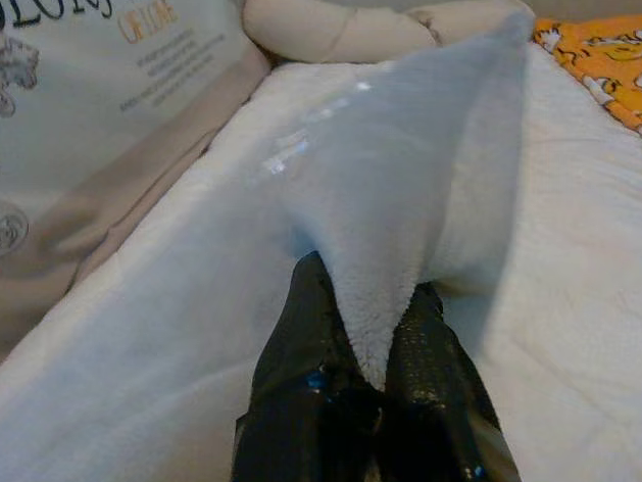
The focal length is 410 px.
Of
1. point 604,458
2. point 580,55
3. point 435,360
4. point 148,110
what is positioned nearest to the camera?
point 435,360

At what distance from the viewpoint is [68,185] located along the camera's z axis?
1.711 ft

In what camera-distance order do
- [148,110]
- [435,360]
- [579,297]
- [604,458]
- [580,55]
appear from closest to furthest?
[435,360] → [604,458] → [579,297] → [148,110] → [580,55]

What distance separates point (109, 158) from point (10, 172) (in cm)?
14.7

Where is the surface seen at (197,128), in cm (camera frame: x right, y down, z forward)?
(-22.7, -20.6, 76.5)

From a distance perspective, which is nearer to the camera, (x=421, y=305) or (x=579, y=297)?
(x=421, y=305)

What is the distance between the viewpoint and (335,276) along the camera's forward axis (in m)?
0.068

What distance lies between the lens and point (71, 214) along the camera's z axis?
1.698 ft

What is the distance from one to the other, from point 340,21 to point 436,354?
44.59 inches

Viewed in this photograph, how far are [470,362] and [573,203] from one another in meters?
0.543

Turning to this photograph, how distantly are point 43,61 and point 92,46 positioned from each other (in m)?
0.093

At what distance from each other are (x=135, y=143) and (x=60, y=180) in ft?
0.492

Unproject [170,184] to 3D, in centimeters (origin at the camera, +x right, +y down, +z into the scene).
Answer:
(-23.9, -8.9, 66.5)

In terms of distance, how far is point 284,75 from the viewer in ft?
3.385

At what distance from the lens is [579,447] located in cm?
30.2

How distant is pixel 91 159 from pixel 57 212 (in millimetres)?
94

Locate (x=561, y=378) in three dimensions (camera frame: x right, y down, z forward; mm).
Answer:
(197, 112, 343)

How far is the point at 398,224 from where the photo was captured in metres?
0.078

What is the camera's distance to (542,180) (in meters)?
0.562

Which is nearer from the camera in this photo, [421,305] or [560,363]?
[421,305]

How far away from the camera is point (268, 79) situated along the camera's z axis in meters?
1.026

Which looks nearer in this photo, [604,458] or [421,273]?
[421,273]

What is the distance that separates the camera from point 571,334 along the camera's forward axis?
1.220 feet
